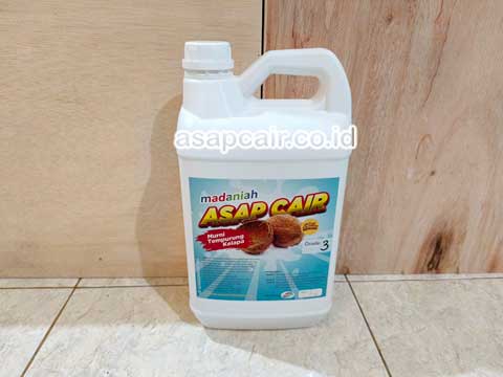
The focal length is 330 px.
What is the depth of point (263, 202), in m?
0.329
